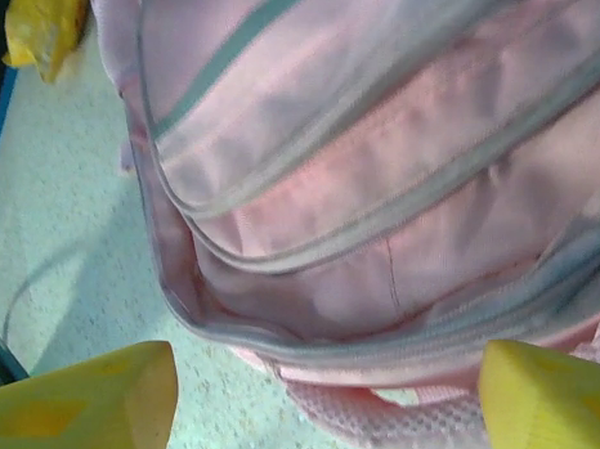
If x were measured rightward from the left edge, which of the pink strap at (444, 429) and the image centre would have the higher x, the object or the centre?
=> the object
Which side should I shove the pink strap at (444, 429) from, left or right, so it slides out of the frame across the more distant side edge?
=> right
